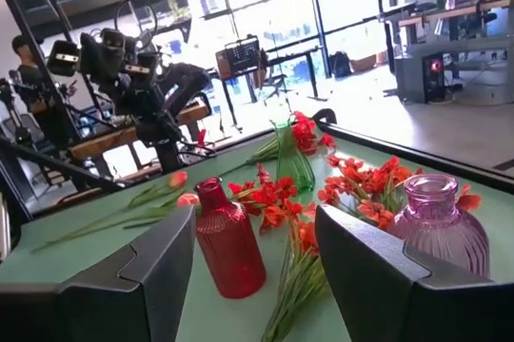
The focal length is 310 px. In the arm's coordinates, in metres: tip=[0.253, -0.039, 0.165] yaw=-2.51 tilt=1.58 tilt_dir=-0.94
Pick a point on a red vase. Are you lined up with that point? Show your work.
Red vase: pixel (226, 234)
Where the gripper would land if lowered straight down: below the image
Error right in the image ≈ -0.047 m
Error up in the image ≈ 0.164 m
Image right, in the arm's axes = (cos(yaw), sin(yaw)) = (cos(-2.51), sin(-2.51)) = (-0.807, -0.590)
Image up, in the arm's axes = (-sin(yaw), cos(yaw)) = (0.590, -0.807)
Move = error right * image right + error up * image up = -0.047 * (-0.807, -0.590) + 0.164 * (0.590, -0.807) = (0.135, -0.105) m
New position = tip + move = (0.253, -0.039) + (0.135, -0.105) = (0.388, -0.144) m
Distance to move = sqrt(0.135^2 + (-0.105)^2) = 0.171 m
Lined up (within 0.02 m)? 0.171 >= 0.02, so no
